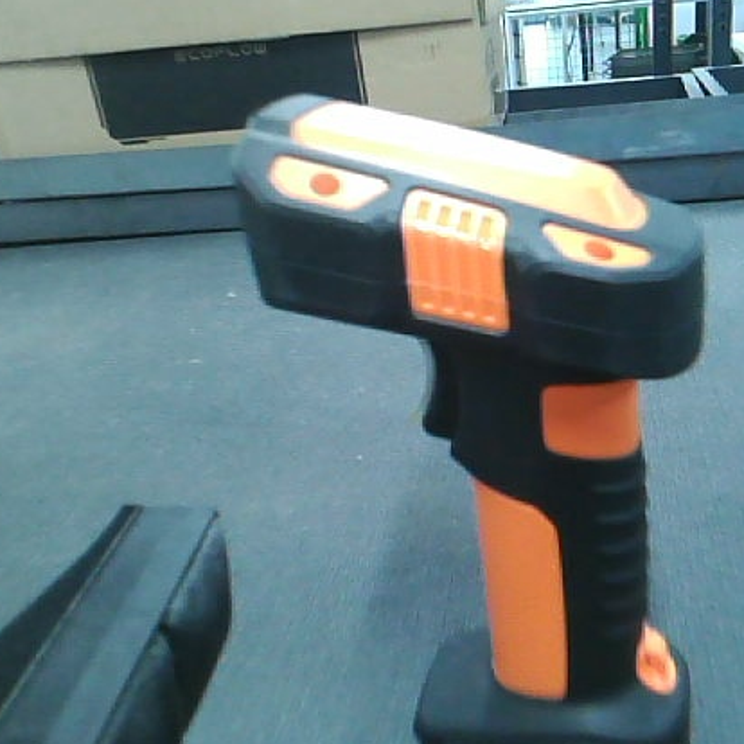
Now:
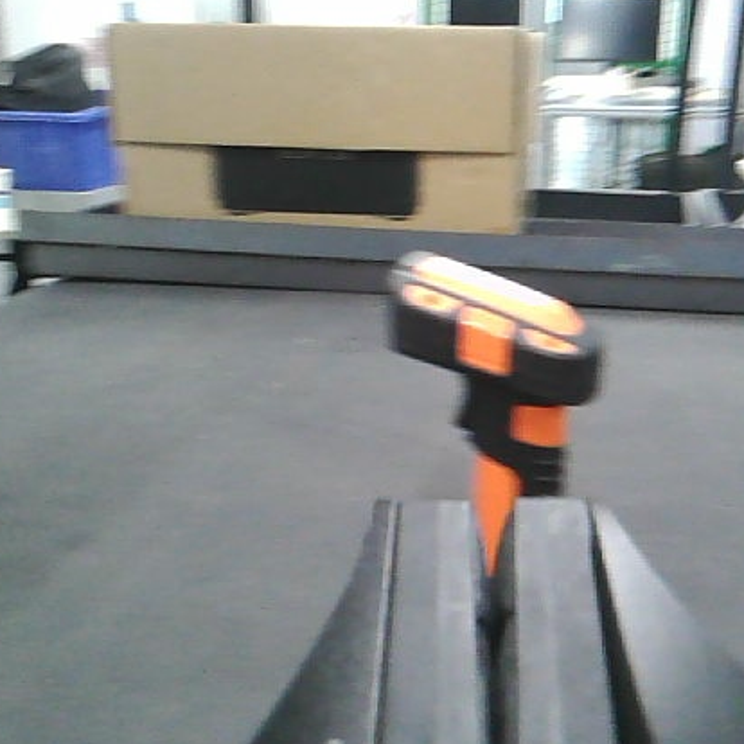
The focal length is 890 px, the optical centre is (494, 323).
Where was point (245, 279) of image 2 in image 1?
[159, 225]
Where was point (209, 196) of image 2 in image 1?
[100, 124]
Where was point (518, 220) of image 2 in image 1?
[494, 109]
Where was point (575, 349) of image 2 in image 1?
[651, 258]
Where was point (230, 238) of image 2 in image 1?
[130, 173]
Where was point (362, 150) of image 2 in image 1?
[282, 39]
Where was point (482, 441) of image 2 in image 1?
[476, 467]
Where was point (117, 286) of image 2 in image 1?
[2, 253]
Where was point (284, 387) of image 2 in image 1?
[201, 362]
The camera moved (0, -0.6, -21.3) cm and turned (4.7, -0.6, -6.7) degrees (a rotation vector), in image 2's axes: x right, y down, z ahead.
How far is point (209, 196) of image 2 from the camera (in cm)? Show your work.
Match in image 1: (100, 124)
Lens distortion: small
Without the rotation = (100, 124) rotated by (-4.7, 0.6, 6.7) degrees = (139, 157)
Disparity in x = 139 − 209 = -70 px
Pixels from centre = 139 − 494 = -355 px
Depth = (focal length × move right − pixels from centre × move ahead) ÷ disparity = (890 × 0 − (-355) × (-21.3)) ÷ (-70) = (0 − 7561.5) ÷ (-70) = -7561.5 ÷ (-70) = 108.0 cm
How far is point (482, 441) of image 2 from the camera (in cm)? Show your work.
Match in image 1: (476, 467)
Lens distortion: small
Without the rotation = (476, 467) rotated by (-4.7, 0.6, 6.7) degrees = (464, 540)
Disparity in y = 540 − 441 = 99 px
Pixels from centre = 540 − 323 = 217 px
Depth = (focal length × move down − pixels from centre × move ahead) ÷ disparity = (890 × (-0.6) − 217 × (-21.3)) ÷ 99 = (-534 − (-4622.1)) ÷ 99 = 4088.1 ÷ 99 = 41.3 cm
